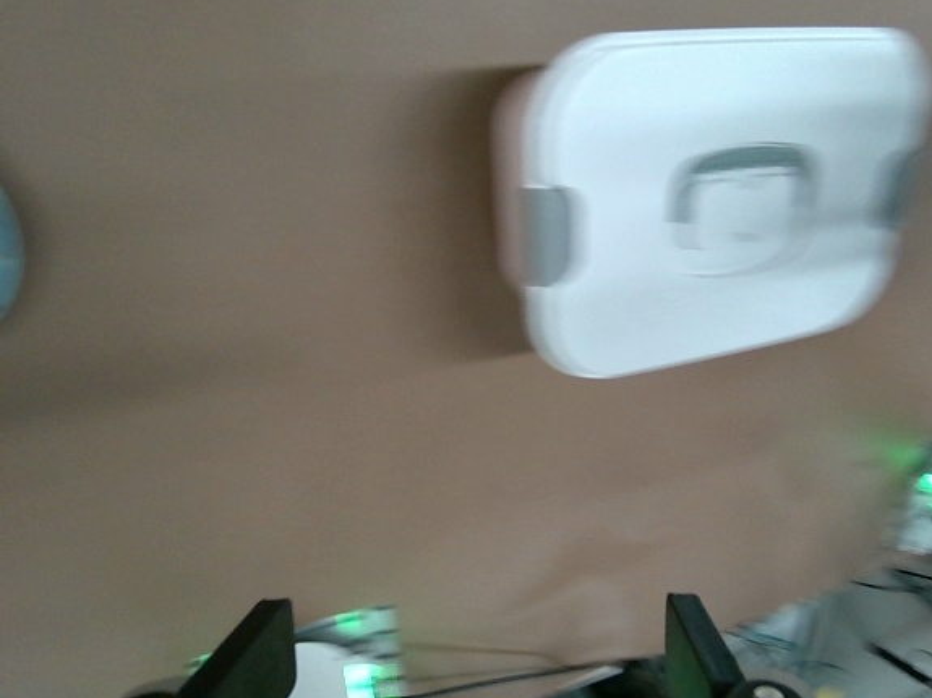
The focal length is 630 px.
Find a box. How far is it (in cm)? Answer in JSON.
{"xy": [730, 323], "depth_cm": 51.3}
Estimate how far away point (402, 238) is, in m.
0.538
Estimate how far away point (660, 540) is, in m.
0.837
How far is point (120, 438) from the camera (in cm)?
51.9
